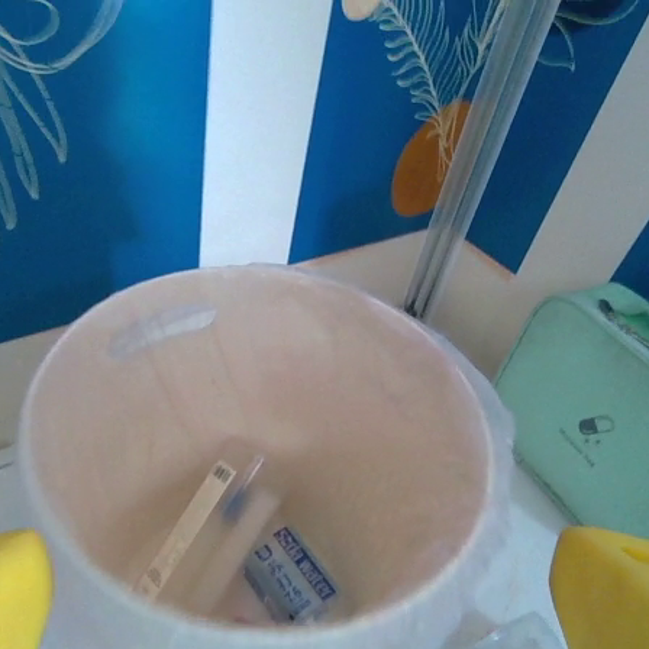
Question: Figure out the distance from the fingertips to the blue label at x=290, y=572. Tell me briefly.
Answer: roughly 43.2 cm

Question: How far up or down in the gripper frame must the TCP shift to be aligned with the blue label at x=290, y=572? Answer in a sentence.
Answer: The gripper should go 31.9 cm down.

